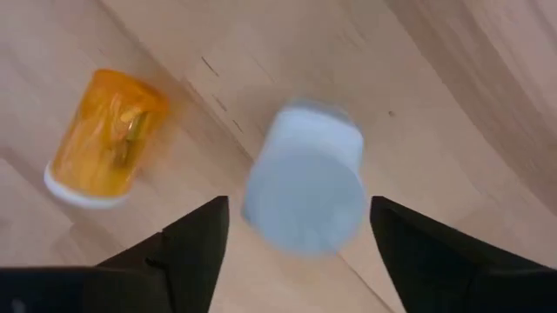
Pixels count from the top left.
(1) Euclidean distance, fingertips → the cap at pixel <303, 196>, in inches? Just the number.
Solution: 0.7
